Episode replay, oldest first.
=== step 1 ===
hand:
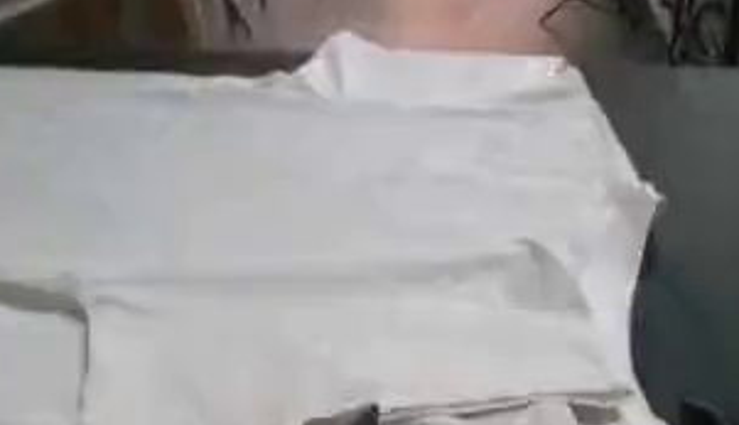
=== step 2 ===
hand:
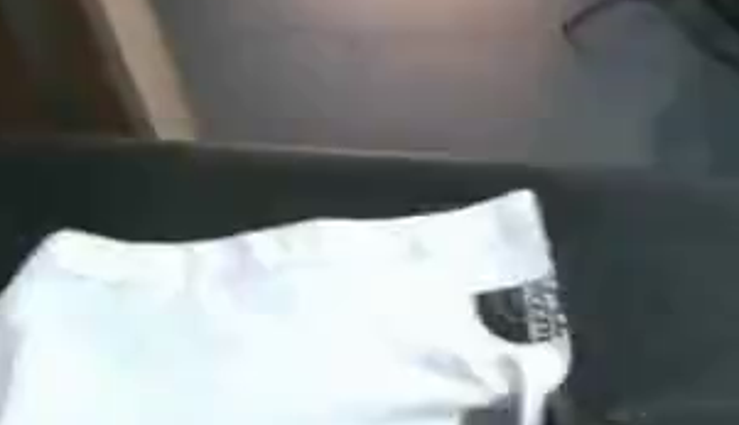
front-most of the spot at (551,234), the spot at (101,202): the spot at (551,234)
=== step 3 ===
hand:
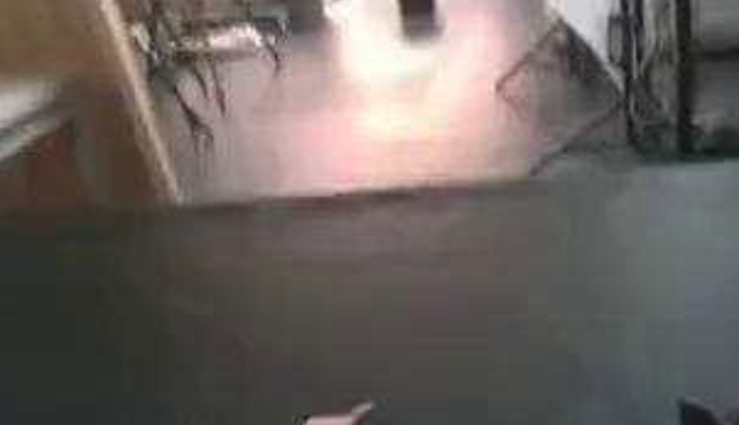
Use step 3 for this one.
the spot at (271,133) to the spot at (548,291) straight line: 313cm
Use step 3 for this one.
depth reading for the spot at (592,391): 36cm
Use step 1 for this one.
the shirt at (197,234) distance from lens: 39cm
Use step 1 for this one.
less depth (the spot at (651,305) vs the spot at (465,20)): the spot at (651,305)
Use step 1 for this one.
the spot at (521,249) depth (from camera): 34cm
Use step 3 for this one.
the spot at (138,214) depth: 67cm
